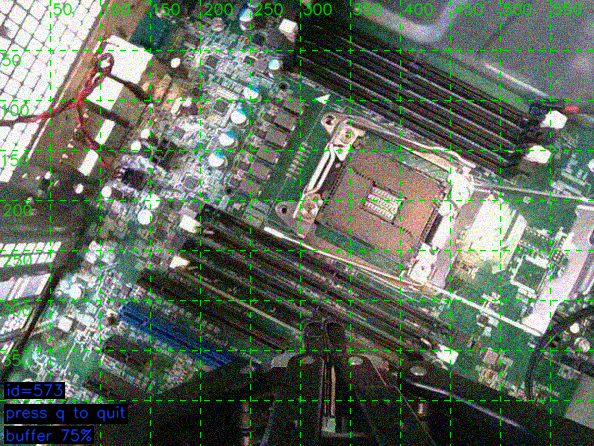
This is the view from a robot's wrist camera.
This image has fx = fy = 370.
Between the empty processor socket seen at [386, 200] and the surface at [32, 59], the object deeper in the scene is the empty processor socket seen at [386, 200].
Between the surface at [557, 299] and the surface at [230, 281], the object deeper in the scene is the surface at [230, 281].
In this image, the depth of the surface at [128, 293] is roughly 20.2 cm.
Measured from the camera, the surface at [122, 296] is 20.3 cm away.
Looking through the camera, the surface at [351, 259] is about 20.1 cm away.
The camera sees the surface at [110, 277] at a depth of 20.3 cm.
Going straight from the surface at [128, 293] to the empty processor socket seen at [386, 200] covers 15.3 cm.
